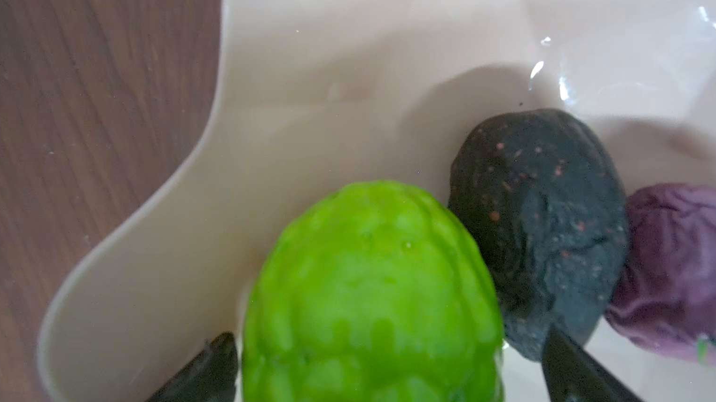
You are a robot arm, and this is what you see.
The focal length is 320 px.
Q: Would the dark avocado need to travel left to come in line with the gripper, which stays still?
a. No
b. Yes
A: b
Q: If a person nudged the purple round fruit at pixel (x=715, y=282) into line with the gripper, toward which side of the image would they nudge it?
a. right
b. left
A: b
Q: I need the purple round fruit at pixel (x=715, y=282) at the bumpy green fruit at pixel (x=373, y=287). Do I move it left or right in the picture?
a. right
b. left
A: b
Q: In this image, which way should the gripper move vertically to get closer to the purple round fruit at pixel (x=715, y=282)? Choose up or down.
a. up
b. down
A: a
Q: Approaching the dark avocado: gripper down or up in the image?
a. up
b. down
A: a
